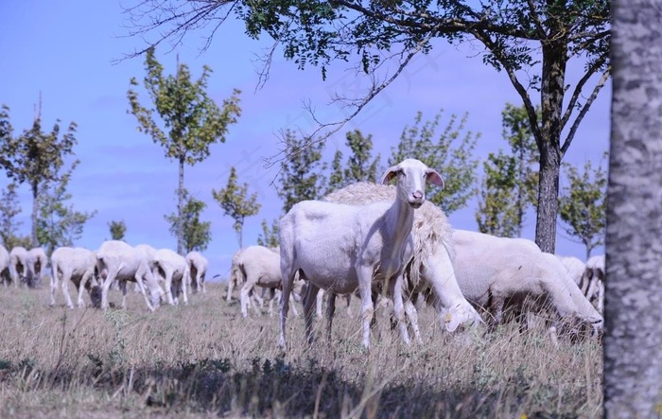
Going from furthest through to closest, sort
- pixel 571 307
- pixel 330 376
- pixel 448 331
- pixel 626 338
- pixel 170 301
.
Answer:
1. pixel 170 301
2. pixel 571 307
3. pixel 448 331
4. pixel 330 376
5. pixel 626 338

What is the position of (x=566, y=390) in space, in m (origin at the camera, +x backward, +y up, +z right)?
(-7.61, -1.46, 1.91)

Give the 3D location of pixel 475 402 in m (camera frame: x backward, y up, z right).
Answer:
(-6.91, -1.41, 1.06)

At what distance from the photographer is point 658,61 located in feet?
18.9

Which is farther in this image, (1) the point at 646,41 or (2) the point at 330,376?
(2) the point at 330,376

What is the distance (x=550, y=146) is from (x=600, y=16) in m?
2.53

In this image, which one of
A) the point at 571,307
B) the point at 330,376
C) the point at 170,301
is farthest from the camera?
the point at 170,301

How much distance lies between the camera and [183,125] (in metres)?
36.1

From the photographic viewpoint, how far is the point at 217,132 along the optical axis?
36.8 metres

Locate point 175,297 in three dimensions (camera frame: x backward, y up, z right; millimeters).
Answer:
(-31969, -2983, -5277)

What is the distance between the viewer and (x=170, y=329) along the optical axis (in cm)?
1252

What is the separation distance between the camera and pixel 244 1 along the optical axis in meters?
14.3

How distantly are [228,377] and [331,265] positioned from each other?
4.93 metres

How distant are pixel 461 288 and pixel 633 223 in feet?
27.6

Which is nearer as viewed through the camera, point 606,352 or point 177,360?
point 606,352

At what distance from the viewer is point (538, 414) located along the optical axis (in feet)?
20.7

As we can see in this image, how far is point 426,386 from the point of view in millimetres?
7301

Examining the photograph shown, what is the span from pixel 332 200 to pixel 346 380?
23.4 feet

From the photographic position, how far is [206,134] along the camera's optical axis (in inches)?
1431

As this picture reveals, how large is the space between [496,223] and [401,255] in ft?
107

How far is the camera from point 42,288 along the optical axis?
38875 mm

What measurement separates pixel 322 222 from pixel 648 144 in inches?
288

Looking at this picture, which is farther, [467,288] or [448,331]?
[467,288]
